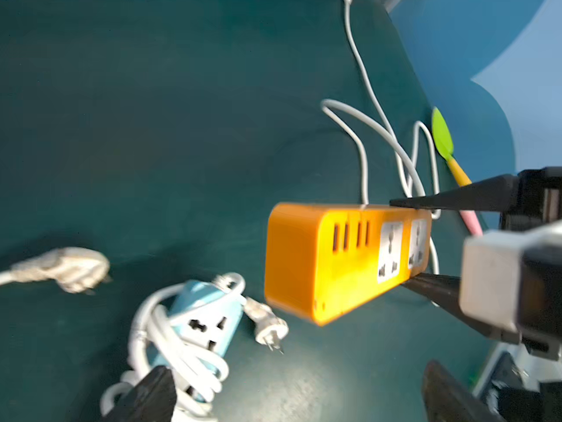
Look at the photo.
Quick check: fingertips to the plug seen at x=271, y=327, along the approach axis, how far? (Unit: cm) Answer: 14.6 cm
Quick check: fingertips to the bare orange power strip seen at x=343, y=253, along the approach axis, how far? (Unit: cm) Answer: 5.4 cm
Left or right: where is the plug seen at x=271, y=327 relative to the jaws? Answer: left
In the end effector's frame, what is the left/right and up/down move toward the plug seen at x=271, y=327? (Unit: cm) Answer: 2.5 cm to the left, then 15.1 cm down
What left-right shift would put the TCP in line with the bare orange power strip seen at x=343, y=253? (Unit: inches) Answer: 0.9 in to the right
